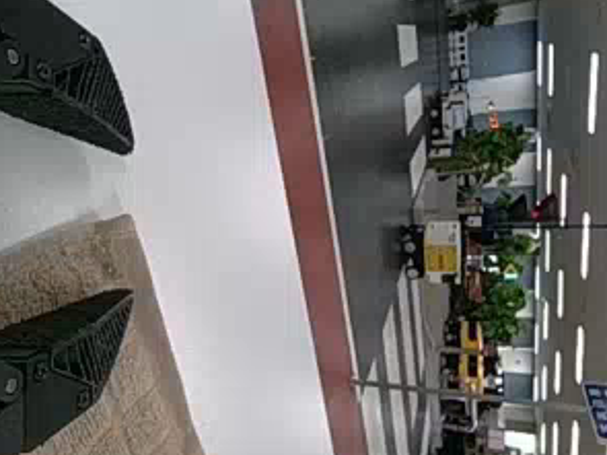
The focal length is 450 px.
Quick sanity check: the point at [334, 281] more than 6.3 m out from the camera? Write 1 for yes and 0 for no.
0
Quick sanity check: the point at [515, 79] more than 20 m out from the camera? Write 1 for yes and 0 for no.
0
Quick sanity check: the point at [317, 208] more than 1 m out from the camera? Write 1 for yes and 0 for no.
1
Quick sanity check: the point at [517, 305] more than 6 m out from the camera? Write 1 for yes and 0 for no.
1
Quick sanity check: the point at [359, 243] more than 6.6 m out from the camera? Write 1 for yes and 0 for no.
0
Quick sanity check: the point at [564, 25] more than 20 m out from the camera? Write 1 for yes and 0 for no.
0
